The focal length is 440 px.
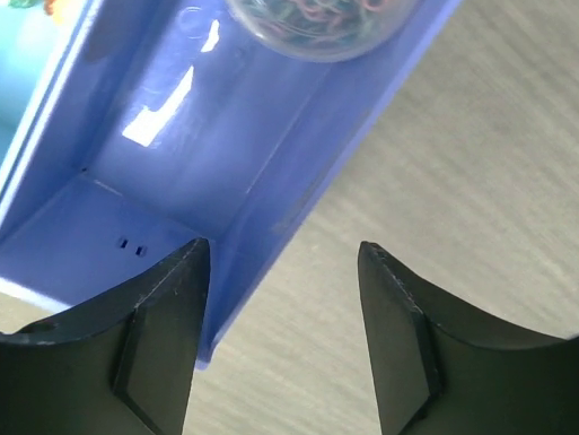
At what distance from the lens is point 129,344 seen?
0.078 metres

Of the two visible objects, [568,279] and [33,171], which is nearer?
[33,171]

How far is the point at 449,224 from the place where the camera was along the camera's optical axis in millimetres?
209

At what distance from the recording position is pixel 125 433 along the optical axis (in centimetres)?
7.8

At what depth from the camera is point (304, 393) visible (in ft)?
0.815

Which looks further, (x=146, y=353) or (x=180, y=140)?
(x=180, y=140)

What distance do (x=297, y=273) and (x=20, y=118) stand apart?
0.137m

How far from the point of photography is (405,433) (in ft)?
0.296

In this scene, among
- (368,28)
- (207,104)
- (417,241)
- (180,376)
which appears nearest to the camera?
(180,376)

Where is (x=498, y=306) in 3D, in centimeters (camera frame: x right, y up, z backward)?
(10.9, -4.6, -23.1)

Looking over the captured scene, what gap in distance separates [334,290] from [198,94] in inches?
4.49

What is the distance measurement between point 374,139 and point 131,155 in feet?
0.338

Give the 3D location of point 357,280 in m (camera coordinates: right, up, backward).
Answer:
(0.033, -0.031, -0.220)

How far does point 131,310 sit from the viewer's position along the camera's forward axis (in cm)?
8.7

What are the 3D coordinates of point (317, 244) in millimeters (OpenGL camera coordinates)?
(13, -13, -211)

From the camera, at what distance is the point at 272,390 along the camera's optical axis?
0.247 meters

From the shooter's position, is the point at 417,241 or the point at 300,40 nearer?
the point at 300,40

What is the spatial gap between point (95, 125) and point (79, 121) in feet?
0.081

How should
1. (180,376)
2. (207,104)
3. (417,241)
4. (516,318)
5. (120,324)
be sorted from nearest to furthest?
(120,324) → (180,376) → (207,104) → (417,241) → (516,318)

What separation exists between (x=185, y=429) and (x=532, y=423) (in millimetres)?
243

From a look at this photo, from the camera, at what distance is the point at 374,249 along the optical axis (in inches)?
5.28

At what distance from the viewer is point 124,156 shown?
183mm

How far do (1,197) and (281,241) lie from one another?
7.8cm
